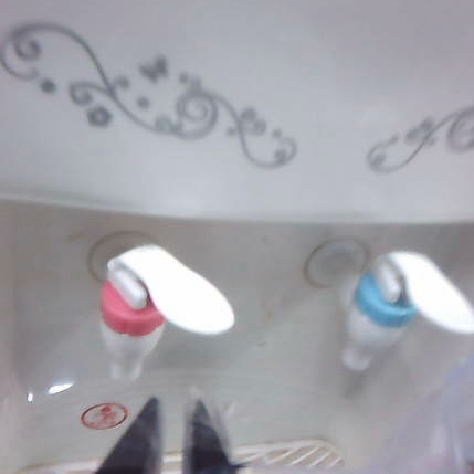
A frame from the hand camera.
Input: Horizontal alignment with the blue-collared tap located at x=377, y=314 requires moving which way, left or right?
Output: right
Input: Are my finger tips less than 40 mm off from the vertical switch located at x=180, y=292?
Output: no
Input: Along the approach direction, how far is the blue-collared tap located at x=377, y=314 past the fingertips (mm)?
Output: 93 mm
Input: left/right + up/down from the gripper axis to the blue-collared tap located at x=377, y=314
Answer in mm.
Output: right by 71 mm, down by 55 mm
